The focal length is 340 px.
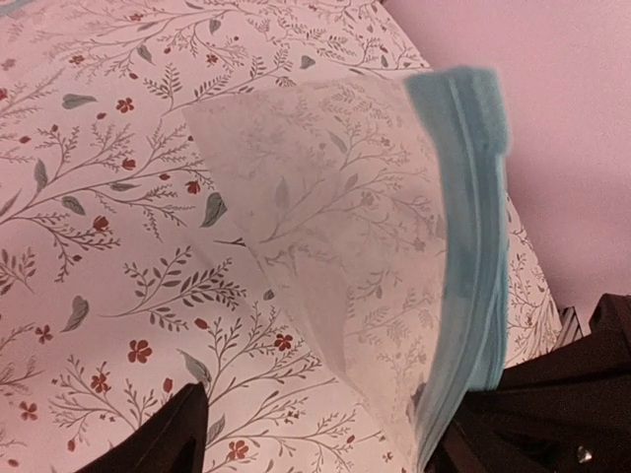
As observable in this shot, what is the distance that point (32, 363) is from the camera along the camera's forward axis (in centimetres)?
15.4

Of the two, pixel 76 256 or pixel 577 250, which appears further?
pixel 577 250

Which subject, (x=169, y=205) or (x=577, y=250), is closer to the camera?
(x=169, y=205)

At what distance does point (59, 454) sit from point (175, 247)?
0.563 ft

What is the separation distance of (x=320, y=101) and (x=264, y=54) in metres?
0.085

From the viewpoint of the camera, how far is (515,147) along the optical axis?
0.499 m

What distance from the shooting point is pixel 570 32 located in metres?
0.352

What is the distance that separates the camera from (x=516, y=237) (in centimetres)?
45.2

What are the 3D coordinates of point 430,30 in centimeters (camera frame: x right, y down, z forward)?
(22.8, -39.2, 54.4)

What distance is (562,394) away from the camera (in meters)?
0.075

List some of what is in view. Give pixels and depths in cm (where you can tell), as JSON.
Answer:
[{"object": "zipper", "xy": [473, 245]}, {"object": "bag", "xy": [335, 217], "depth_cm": 30.4}]

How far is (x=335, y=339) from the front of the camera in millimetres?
261

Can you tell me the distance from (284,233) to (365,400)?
0.156 metres

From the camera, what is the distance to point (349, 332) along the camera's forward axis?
0.269m

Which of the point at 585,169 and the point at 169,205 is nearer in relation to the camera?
the point at 169,205

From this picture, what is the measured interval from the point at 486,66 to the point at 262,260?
0.520 m

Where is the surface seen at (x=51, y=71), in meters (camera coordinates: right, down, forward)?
(-0.238, -0.147, 0.219)

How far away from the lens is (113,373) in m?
0.179
